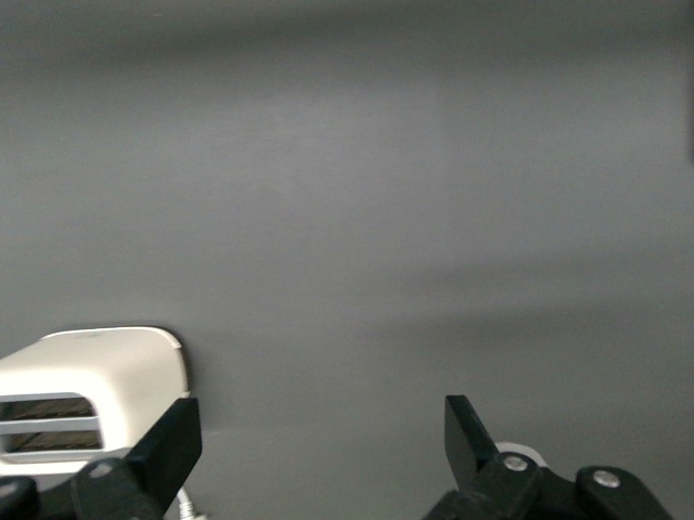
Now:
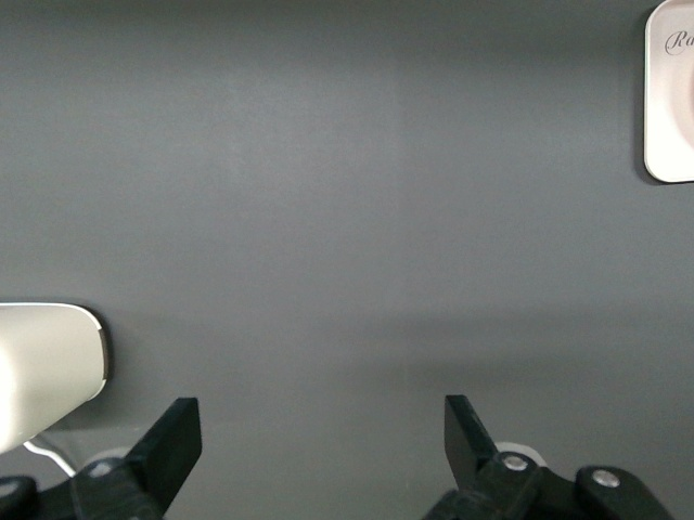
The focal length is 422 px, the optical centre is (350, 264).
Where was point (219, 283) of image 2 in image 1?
[281, 299]
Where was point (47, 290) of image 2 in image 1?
[128, 315]
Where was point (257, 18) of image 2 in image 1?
[297, 45]
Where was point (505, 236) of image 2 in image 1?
[556, 236]
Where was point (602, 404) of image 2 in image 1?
[662, 394]
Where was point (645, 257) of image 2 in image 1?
out of view
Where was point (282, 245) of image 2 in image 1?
[337, 260]
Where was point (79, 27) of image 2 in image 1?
[134, 72]
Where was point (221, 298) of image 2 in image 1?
[284, 313]
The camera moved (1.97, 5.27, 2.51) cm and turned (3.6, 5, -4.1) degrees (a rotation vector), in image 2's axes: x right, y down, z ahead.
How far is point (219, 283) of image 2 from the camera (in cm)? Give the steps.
In image 1: (281, 299)
Lens distortion: small
Corrected for the turn = (281, 299) rotated by (-3.6, -5, 4.1) degrees = (239, 320)
Parallax in y = 320 − 283 = 37 px
Pixels from centre = 320 − 264 = 56 px
Depth = (focal length × move down − pixels from centre × move ahead) ÷ parallax = (422 × 5.27 − 56 × 2.51) ÷ 37 = (2223.94 − 140.56) ÷ 37 = 2083.38 ÷ 37 = 56.3 cm
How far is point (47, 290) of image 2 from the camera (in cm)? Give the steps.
In image 1: (128, 315)
Lens distortion: small
Corrected for the turn = (128, 315) rotated by (-3.6, -5, 4.1) degrees = (72, 327)
Parallax in y = 327 − 290 = 37 px
Pixels from centre = 327 − 264 = 63 px
Depth = (focal length × move down − pixels from centre × move ahead) ÷ parallax = (422 × 5.27 − 63 × 2.51) ÷ 37 = (2223.94 − 158.13) ÷ 37 = 2065.81 ÷ 37 = 55.8 cm
